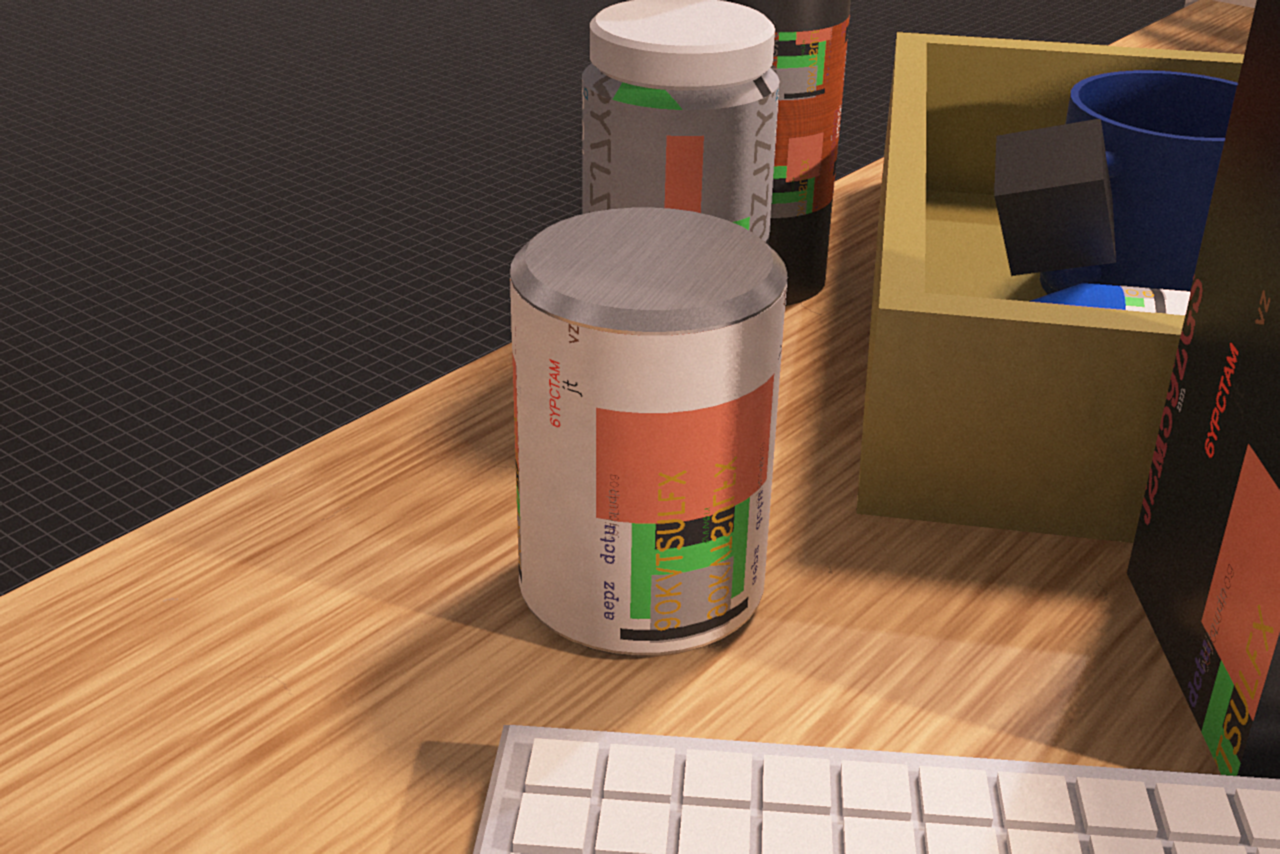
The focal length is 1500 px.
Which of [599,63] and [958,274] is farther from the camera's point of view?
[958,274]

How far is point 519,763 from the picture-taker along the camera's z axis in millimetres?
370

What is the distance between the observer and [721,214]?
0.52 metres

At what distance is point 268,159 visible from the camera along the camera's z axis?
2422 mm

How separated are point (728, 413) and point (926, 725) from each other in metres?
0.10

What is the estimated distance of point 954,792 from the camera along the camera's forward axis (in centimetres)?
36.0

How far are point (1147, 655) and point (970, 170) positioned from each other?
34.7cm

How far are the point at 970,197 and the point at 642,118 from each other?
0.907ft

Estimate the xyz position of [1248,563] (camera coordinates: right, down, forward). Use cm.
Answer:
(15.2, 3.4, 37.5)

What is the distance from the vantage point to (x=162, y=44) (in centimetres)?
294.8

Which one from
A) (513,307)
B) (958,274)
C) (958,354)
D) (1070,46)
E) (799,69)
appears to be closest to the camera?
(513,307)

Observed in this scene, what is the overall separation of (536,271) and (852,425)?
18.8cm

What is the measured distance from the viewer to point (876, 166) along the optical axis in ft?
2.51

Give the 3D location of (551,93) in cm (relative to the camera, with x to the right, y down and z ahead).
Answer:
(-16.1, -60.8, 273.3)

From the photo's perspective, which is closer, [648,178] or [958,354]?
[958,354]

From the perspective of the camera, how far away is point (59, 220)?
2195 mm

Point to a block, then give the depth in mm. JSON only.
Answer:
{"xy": [1054, 198], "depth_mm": 519}

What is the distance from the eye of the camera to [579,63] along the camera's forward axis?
2.89 metres
